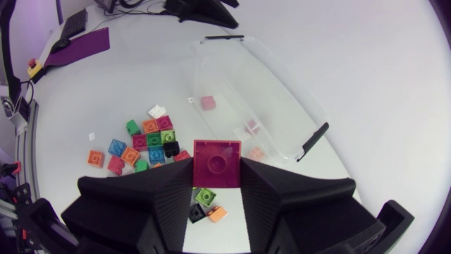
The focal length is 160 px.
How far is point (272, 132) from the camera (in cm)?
40.6
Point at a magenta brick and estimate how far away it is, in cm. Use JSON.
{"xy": [216, 162], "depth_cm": 10.4}
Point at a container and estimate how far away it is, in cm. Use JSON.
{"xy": [277, 99], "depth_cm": 36.7}
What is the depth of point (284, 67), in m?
0.332
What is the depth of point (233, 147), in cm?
10.6
